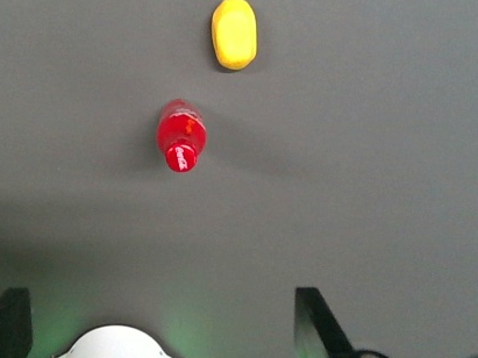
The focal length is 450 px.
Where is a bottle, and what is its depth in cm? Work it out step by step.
Location: (182, 133)
Endpoints: (157, 135), (206, 135)
Span in the image = 206 - 157 = 49 px
Physical span ~ 4.9 cm
Depth = focal length * physical span / span in the image = 450 * 4.9 / 49 = 45.0 cm
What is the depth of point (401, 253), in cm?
62.7
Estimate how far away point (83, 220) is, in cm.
59.9
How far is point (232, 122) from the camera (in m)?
0.57
